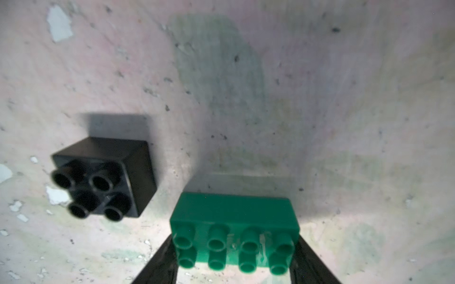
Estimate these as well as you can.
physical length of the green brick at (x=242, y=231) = 0.062 metres
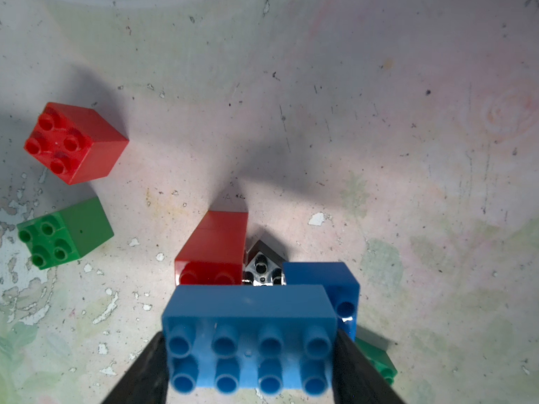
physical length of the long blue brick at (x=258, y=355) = 0.053 metres
